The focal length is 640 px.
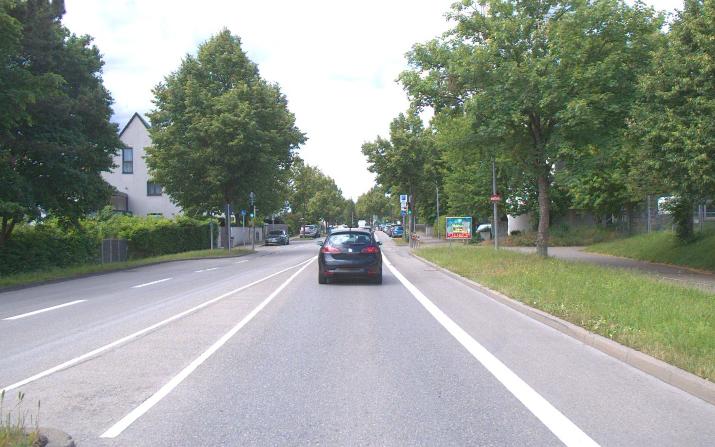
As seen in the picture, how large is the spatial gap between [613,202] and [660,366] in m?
31.1

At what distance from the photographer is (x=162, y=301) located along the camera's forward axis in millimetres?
13285

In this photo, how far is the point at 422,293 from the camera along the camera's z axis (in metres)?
14.3

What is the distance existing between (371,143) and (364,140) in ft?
2.42

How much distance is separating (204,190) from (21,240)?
10.2 m

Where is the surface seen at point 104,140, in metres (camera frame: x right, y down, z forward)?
(-11.66, -3.65, 29.48)

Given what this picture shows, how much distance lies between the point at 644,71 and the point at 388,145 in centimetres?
3299

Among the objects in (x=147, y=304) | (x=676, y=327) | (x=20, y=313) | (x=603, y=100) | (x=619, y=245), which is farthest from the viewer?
(x=619, y=245)

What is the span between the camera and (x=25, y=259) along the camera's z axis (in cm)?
2944

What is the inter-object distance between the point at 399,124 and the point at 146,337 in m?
47.8

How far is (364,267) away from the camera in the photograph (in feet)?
51.6

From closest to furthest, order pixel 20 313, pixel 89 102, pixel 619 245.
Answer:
pixel 20 313, pixel 89 102, pixel 619 245

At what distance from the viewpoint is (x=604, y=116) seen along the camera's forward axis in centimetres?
2101

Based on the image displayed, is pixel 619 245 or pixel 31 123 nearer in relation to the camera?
pixel 31 123

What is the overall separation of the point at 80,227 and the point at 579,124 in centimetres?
2659

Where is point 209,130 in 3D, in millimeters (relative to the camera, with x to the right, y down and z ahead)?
(-8201, -4888, 35354)

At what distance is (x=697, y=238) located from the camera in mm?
26673

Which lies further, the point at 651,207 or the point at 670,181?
the point at 651,207

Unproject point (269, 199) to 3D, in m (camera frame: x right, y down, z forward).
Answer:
(-8.70, -2.23, 63.11)

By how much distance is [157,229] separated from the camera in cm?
4470

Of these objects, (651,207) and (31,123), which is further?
(651,207)

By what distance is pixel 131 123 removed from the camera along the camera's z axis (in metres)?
55.9

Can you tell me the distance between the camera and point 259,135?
129ft
